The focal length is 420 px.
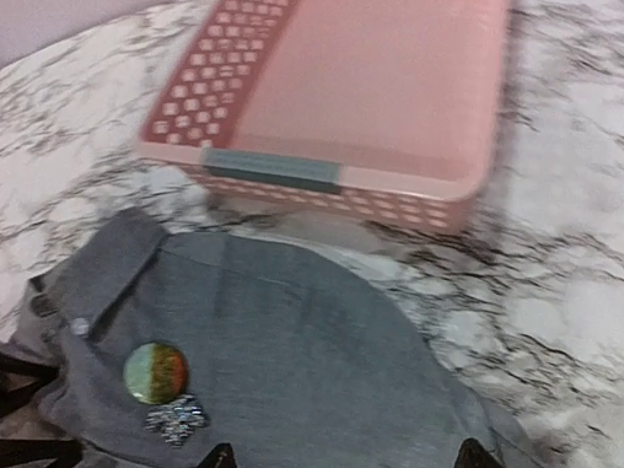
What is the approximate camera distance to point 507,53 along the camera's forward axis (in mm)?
285

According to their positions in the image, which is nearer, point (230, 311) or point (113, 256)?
point (230, 311)

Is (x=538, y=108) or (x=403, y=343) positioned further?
(x=538, y=108)

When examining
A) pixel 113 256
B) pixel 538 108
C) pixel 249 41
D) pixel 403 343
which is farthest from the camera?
pixel 249 41

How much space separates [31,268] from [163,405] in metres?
0.229

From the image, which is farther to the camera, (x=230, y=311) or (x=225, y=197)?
(x=225, y=197)

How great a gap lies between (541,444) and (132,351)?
0.273 m

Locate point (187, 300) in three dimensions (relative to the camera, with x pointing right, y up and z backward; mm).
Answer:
(-89, -46, -287)

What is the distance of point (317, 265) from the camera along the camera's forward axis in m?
0.268

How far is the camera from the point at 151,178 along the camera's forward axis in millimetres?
346

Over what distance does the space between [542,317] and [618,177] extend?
113 mm

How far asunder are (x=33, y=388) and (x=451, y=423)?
32.5 centimetres

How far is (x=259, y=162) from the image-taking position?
20.6 cm

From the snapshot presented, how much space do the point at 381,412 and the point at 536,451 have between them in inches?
3.65

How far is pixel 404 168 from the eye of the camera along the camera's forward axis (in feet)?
0.891

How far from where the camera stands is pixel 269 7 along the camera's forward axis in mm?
336

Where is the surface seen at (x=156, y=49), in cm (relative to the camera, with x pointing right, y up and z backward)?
(-17.9, 20.9, -42.6)

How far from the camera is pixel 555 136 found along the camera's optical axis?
0.249 metres

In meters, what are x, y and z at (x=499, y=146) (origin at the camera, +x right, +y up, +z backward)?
(0.125, 0.060, -0.259)

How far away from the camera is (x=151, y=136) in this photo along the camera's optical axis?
0.254m

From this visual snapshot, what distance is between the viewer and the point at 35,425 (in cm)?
28.0

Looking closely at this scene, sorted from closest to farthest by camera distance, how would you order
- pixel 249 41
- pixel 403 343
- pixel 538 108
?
pixel 403 343, pixel 538 108, pixel 249 41

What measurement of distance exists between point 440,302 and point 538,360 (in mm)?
68
